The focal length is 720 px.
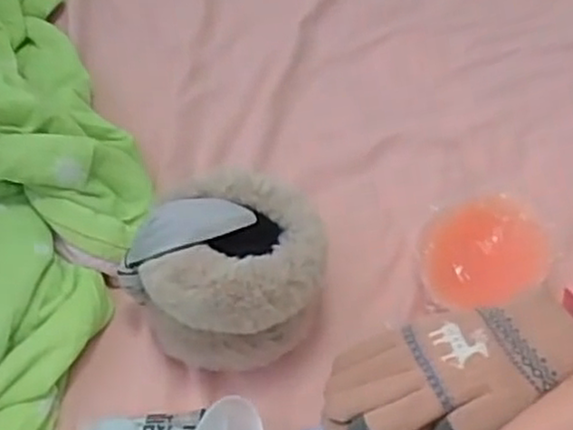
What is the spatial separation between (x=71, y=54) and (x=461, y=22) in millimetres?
432

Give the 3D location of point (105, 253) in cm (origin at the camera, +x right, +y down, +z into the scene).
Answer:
(-15.4, 3.2, 61.6)

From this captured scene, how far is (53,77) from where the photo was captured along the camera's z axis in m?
0.715

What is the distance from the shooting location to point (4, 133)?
2.046 ft

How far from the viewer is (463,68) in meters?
0.772

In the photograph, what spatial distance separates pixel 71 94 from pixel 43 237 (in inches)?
6.07

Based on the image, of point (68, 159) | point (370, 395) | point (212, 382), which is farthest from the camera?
point (68, 159)

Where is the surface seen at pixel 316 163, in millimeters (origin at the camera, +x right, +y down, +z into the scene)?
(30, -51, 705)

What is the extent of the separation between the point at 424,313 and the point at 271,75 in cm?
33.3

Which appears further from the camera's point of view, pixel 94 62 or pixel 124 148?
pixel 94 62

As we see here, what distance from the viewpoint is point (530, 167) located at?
27.09 inches

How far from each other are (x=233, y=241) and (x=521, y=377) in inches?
8.92

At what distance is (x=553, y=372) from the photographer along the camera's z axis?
0.497 meters

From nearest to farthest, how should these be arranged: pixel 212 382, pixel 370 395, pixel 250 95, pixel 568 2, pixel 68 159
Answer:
pixel 370 395 < pixel 212 382 < pixel 68 159 < pixel 250 95 < pixel 568 2

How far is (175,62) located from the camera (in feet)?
2.565

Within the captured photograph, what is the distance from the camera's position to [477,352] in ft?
1.681

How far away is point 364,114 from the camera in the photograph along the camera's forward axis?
74.1cm

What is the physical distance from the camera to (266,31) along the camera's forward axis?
32.30 inches

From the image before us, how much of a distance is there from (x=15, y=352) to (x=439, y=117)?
1.486 feet

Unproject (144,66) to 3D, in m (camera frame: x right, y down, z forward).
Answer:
(-0.150, -0.157, 0.767)

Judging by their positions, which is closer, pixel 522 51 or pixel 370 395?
pixel 370 395

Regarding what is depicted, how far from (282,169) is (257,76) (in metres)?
0.136
